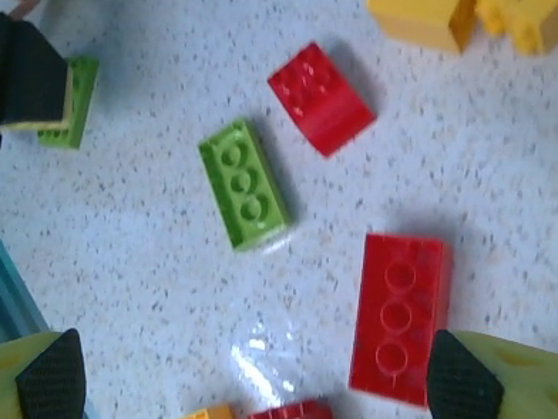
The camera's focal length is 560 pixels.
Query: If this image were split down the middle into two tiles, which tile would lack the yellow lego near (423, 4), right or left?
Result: left
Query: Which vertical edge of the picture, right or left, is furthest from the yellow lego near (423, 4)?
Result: left
